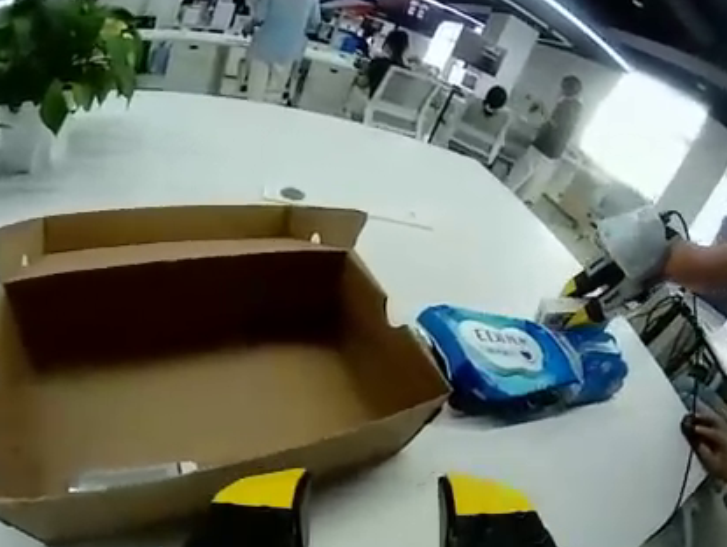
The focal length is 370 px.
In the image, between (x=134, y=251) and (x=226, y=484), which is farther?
(x=134, y=251)

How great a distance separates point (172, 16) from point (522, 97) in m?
5.35

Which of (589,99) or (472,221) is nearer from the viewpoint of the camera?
(472,221)

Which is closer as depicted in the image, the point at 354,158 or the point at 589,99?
the point at 354,158

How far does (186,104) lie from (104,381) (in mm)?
816

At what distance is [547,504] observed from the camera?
264 mm

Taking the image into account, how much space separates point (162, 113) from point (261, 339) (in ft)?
2.30

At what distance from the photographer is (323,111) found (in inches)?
112.68

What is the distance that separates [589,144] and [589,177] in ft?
2.87

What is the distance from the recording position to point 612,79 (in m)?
3.71

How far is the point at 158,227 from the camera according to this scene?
35.5cm

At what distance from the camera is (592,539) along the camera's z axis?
9.31 inches

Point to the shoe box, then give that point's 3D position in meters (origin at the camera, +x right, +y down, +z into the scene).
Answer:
[193,356], at (-0.142, 0.067, 0.280)

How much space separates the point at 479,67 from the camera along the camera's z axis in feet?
10.05

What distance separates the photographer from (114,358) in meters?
0.25

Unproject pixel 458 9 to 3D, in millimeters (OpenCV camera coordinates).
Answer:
(1543, -4543, 4977)

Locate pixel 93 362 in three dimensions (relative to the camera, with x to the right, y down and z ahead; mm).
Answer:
(-221, 66, 236)

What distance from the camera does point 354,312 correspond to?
31.0cm
